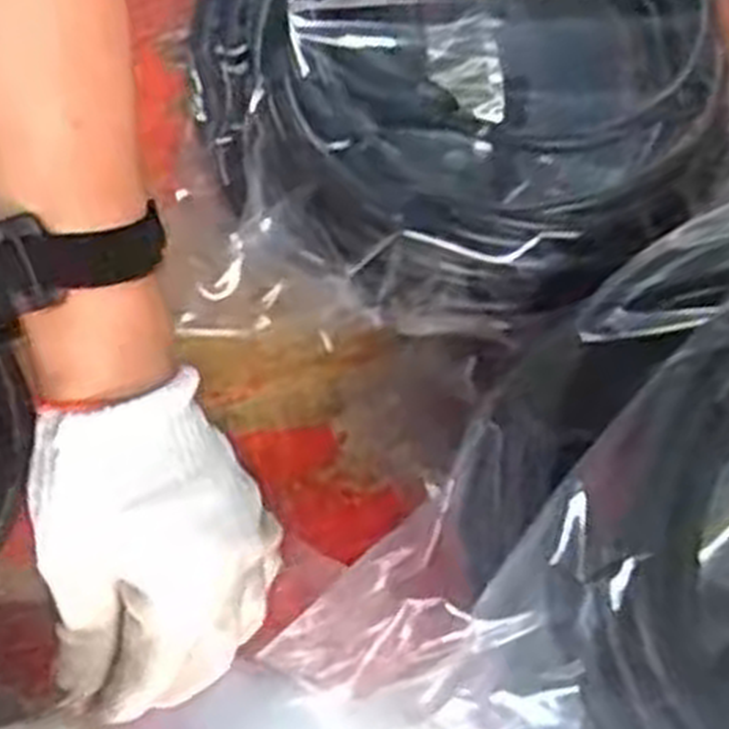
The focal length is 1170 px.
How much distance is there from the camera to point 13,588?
56.7cm

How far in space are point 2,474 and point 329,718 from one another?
0.621 ft

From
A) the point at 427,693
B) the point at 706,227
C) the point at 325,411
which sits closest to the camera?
the point at 427,693

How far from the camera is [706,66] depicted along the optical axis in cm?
55.7

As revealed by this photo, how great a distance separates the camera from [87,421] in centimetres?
44.3

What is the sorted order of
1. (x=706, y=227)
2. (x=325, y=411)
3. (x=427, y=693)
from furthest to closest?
(x=325, y=411)
(x=706, y=227)
(x=427, y=693)

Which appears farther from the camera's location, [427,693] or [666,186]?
[666,186]

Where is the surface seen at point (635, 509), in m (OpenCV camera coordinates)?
(0.093, 0.051, 0.414)

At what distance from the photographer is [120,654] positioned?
46.5cm

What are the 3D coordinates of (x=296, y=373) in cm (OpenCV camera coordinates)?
(-3.5, 0.5, 59.0)

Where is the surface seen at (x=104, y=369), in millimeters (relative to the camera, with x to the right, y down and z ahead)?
(-100, 2, 443)

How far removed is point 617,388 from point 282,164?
0.184 m

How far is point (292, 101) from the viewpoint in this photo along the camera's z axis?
0.532 m

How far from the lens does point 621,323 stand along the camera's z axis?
0.474 metres

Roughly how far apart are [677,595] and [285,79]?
0.285 metres

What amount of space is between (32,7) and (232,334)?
0.219 m

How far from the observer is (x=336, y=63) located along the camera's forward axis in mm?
546

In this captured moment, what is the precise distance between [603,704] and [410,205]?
0.732 ft

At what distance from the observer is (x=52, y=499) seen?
0.453 meters

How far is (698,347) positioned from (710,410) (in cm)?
2.6

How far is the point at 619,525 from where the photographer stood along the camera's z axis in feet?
1.348
